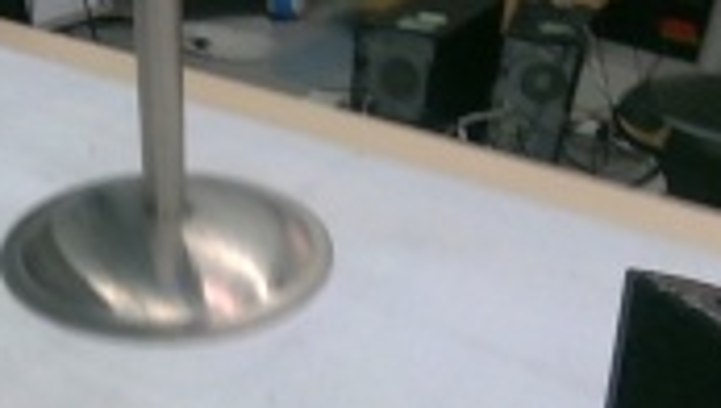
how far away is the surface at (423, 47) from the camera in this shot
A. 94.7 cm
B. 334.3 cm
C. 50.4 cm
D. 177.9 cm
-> D. 177.9 cm
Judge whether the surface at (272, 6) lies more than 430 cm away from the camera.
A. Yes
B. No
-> B. No
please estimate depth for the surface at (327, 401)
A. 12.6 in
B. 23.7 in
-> A. 12.6 in
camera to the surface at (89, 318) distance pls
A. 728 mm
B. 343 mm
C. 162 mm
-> B. 343 mm
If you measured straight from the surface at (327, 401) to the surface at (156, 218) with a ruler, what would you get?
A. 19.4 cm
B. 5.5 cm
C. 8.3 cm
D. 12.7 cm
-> D. 12.7 cm
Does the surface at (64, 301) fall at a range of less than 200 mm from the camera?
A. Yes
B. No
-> B. No
